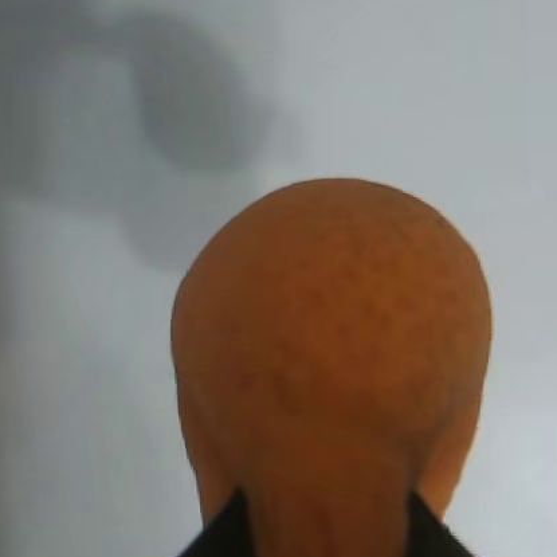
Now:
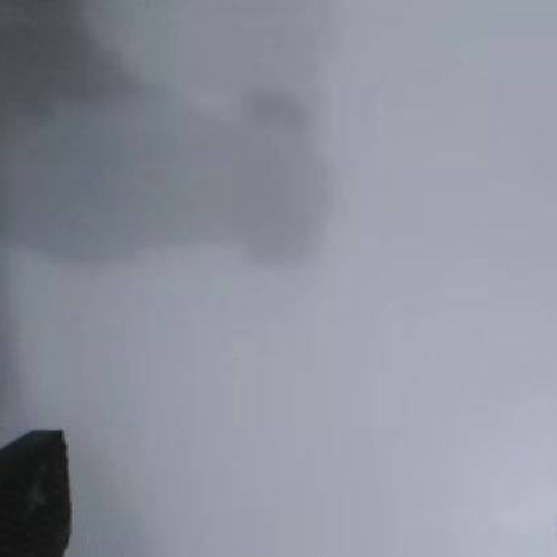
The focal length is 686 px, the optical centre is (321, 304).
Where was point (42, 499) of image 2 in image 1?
on the gripper
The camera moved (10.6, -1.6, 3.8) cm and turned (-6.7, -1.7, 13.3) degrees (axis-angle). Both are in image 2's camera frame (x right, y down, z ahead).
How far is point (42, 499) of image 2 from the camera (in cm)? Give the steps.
Match in image 1: it moves with the camera, so can't triangulate
Depth ≈ 10.9 cm
